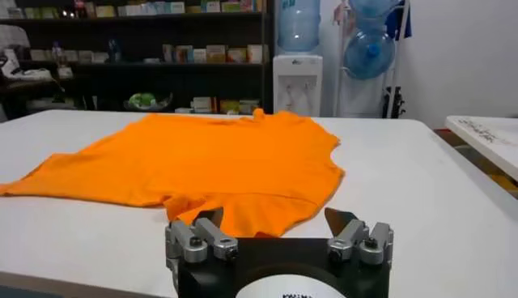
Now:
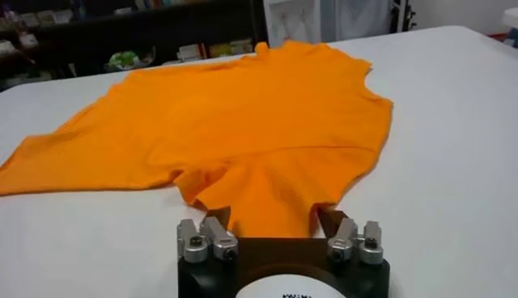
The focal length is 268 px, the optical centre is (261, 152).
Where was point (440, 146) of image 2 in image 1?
[367, 209]
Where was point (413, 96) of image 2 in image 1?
[363, 170]
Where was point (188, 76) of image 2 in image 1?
[194, 126]
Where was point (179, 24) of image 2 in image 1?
[198, 79]
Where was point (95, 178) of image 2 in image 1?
[103, 193]
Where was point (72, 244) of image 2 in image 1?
[76, 237]
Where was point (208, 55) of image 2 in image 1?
[218, 108]
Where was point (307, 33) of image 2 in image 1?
[309, 104]
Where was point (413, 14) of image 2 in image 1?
[402, 102]
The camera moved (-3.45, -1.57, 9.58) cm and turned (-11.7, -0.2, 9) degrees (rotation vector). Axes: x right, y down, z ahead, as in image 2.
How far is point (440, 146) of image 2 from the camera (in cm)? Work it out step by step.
Match in image 1: (367, 209)
Lens distortion: small
Corrected for the turn = (367, 209) rotated by (11.7, 0.2, -9) degrees = (370, 137)
Disparity in x = 370 − 440 = -70 px
Pixels from centre = 370 − 261 = 109 px
Depth = (focal length × move right − pixels from centre × move ahead) / disparity = (268 × (-3.45) − 109 × 9.58) / (-70) = (-924.6 − 1044.22) / (-70) = -1968.82 / (-70) = 28.1 cm
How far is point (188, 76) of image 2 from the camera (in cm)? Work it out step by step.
Match in image 1: (194, 126)
Lens distortion: small
Corrected for the turn = (194, 126) rotated by (11.7, 0.2, -9) degrees = (185, 81)
Disparity in y = 81 − 76 = 5 px, too small to triangulate
Depth by eye ≈ 56.5 cm
